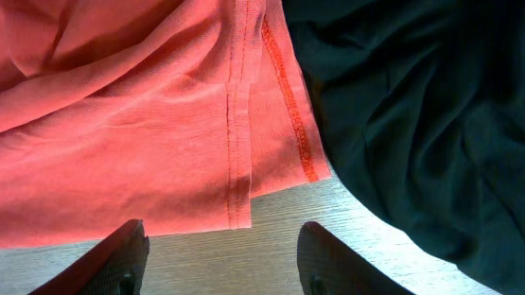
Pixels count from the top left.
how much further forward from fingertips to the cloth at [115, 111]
3.8 inches.

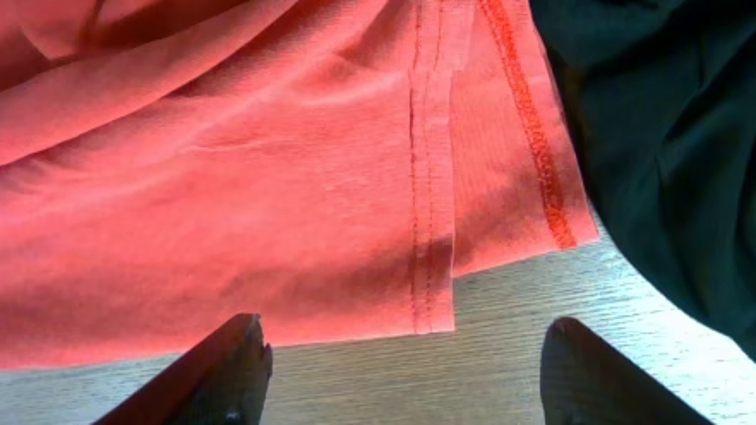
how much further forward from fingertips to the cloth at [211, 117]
3.8 inches.

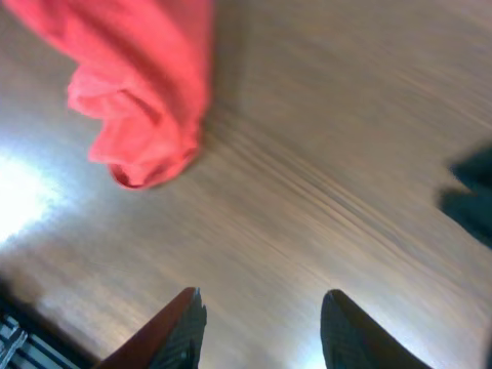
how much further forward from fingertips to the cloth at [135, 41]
12.3 inches.

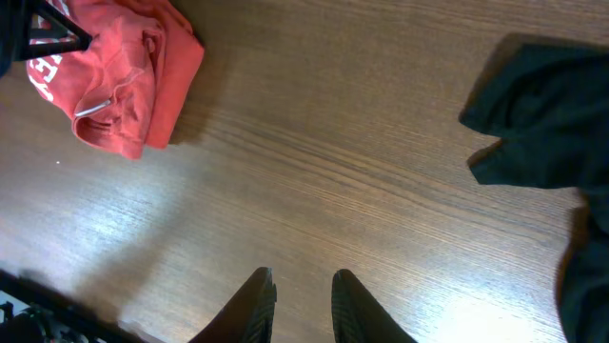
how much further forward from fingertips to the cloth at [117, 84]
10.3 inches.

